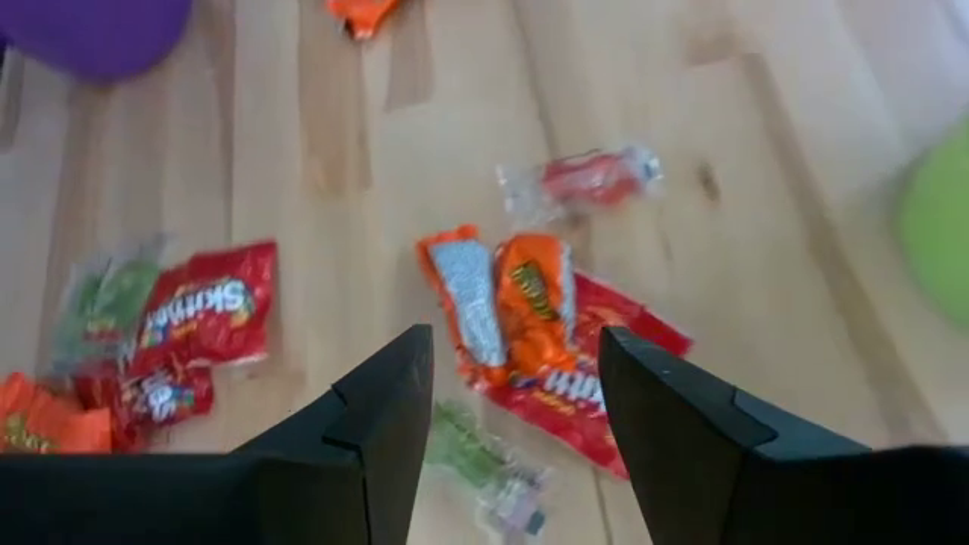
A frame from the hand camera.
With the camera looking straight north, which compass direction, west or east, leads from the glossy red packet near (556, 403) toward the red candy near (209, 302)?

west

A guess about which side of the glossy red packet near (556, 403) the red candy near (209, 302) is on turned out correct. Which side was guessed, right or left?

left

